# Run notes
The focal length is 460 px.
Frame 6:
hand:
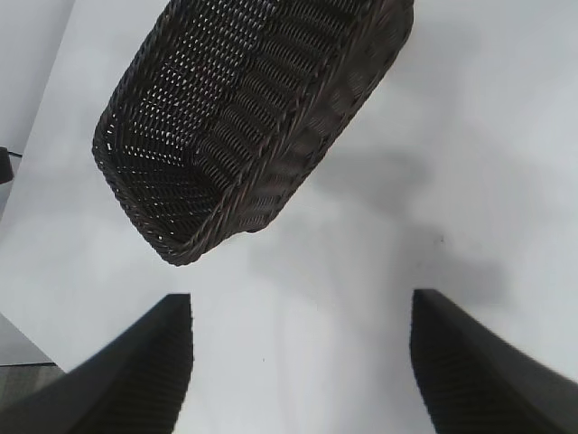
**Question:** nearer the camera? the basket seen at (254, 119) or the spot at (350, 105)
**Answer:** The spot at (350, 105)

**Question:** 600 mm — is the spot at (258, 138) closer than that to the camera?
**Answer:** Yes

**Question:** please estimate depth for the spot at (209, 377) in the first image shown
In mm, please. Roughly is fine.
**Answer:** 405 mm

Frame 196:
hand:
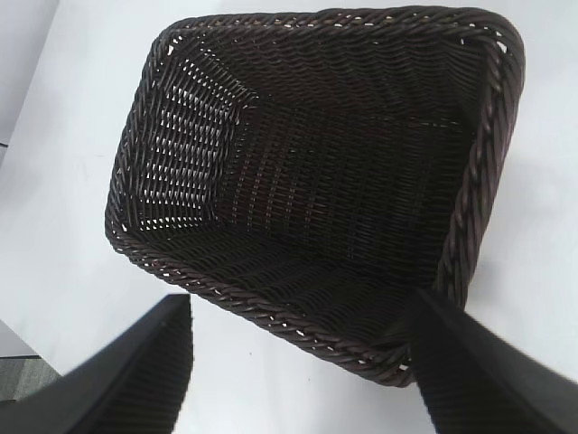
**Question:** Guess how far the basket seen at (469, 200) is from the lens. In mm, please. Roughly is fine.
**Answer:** 211 mm

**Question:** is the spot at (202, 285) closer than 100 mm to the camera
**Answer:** No

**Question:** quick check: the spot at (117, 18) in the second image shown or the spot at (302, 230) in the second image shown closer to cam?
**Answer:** The spot at (302, 230) in the second image shown

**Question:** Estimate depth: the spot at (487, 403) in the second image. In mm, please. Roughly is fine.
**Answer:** 78 mm

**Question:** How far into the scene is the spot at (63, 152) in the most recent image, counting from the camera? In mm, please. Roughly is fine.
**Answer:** 621 mm

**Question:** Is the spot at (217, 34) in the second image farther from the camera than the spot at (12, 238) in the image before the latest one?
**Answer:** No

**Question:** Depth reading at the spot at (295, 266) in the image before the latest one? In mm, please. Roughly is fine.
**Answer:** 379 mm

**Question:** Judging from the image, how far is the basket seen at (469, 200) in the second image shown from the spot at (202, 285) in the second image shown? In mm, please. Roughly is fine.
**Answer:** 169 mm

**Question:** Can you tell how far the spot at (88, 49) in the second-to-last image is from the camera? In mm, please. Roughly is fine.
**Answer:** 683 mm

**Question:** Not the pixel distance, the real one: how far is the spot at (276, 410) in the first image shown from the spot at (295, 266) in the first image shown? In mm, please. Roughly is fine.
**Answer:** 112 mm

